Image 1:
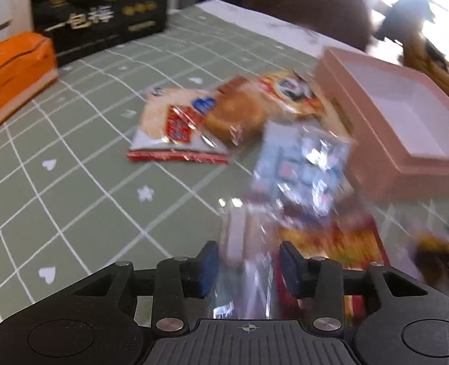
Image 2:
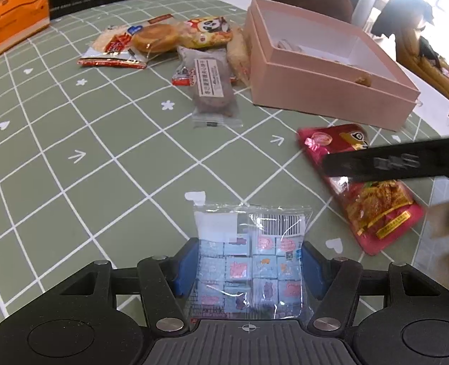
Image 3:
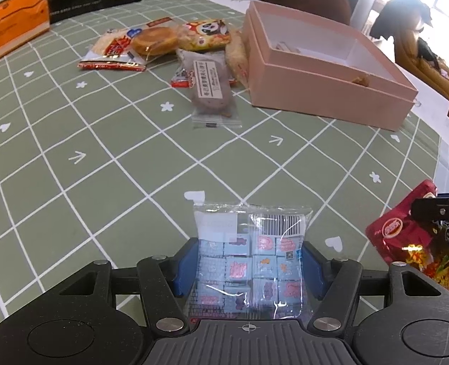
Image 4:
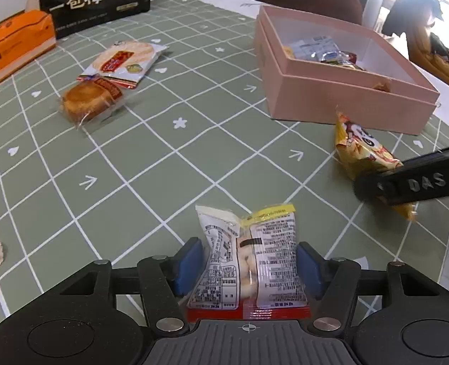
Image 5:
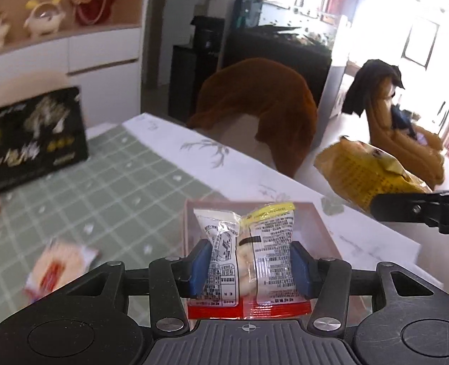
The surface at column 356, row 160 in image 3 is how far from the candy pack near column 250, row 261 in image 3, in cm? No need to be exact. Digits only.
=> 17
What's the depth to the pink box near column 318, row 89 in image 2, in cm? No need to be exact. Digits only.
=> 25
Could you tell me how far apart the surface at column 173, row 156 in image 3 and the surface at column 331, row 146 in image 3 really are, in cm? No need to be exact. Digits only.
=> 16
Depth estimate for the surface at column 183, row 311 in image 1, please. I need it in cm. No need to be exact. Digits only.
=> 7
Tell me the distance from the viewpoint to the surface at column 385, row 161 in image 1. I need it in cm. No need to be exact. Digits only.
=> 19
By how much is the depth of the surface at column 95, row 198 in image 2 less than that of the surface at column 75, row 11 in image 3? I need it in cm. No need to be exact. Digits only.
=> 21
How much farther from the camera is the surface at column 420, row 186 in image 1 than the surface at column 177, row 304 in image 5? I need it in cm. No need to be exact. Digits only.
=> 13
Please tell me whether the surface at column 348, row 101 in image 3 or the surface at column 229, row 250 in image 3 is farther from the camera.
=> surface at column 348, row 101 in image 3
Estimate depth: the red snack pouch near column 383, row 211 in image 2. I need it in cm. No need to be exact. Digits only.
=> 19
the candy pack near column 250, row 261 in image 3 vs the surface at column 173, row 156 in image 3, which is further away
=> surface at column 173, row 156 in image 3
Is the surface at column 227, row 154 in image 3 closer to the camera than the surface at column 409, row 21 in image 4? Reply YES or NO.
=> YES
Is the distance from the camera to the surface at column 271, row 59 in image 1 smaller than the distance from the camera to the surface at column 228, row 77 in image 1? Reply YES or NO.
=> NO
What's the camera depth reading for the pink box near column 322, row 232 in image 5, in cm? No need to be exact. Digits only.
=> 36
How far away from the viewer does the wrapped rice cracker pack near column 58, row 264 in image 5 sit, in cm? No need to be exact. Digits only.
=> 30
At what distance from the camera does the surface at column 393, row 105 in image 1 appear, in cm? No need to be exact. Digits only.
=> 35
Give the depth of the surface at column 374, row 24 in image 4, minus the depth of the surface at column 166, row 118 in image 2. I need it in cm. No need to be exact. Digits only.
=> 150
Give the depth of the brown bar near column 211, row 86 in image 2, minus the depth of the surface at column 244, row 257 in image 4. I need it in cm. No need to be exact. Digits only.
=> 11
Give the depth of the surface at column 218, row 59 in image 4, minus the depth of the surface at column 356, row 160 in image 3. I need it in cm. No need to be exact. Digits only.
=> 9
